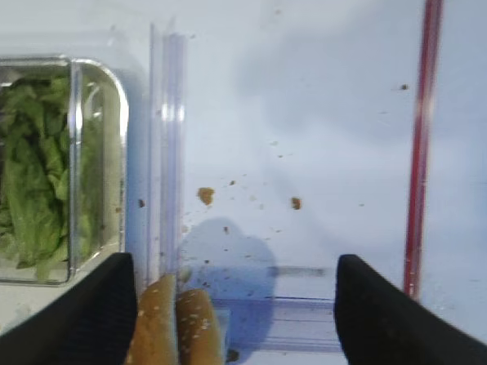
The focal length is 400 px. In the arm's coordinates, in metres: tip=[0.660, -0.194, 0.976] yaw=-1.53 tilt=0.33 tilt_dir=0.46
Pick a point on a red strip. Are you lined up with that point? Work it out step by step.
Red strip: at (420, 145)
Spot straight below the gripper: (265, 205)
Error right in the picture ≈ 0.101 m
Error up in the picture ≈ 0.042 m
Picture right, in the arm's axes = (cos(yaw), sin(yaw)) = (cos(-1.53), sin(-1.53)) = (0.041, -0.999)
Picture up, in the arm's axes = (-sin(yaw), cos(yaw)) = (0.999, 0.041)
Move = error right * picture right + error up * picture up = 0.101 * (0.041, -0.999) + 0.042 * (0.999, 0.041) = (0.046, -0.099) m
Target = tip + move = (0.660, -0.194) + (0.046, -0.099) = (0.706, -0.293) m
Length of the move = sqrt(0.046^2 + (-0.099)^2) = 0.109 m
Lined up (within 0.02 m)? 0.109 >= 0.02, so no
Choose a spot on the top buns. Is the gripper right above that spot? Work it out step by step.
Top buns: at (172, 331)
Spot straight below the gripper: (265, 205)
Error right in the picture ≈ -0.041 m
Error up in the picture ≈ -0.050 m
Picture right, in the arm's axes = (cos(yaw), sin(yaw)) = (cos(-1.53), sin(-1.53)) = (0.041, -0.999)
Picture up, in the arm's axes = (-sin(yaw), cos(yaw)) = (0.999, 0.041)
Move = error right * picture right + error up * picture up = -0.041 * (0.041, -0.999) + (-0.050) * (0.999, 0.041) = (-0.052, 0.039) m
Target = tip + move = (0.660, -0.194) + (-0.052, 0.039) = (0.608, -0.155) m
Length of the move = sqrt((-0.052)^2 + 0.039^2) = 0.065 m
Lined up (within 0.02 m)? 0.065 >= 0.02, so no
